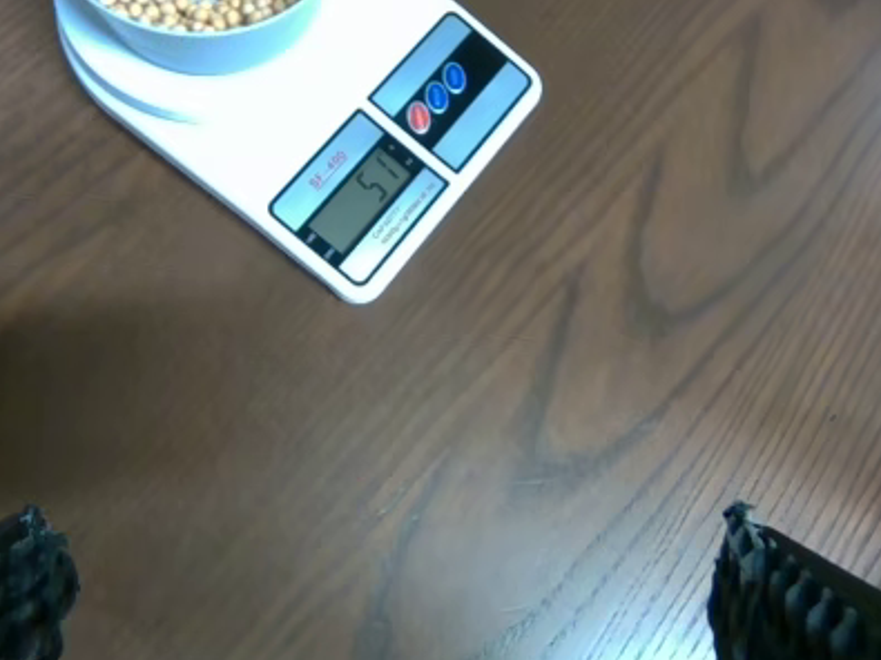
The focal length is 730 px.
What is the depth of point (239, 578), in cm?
29.8
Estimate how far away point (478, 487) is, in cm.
32.0
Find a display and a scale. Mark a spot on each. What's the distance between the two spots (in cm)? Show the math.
Display: pixel (371, 188), depth ≈ 33.4 cm
Scale: pixel (340, 139), depth ≈ 33.5 cm
Offset across the image ≈ 2.7 cm
Depth offset = 33.5 − 33.4 = 0.1 cm
Straight-line distance = √(offset across the image² + depth offset²) = √(2.7² + 0.1²) = 2.7 cm
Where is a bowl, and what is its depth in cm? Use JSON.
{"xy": [221, 54], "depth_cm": 28.9}
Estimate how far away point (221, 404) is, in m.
0.32
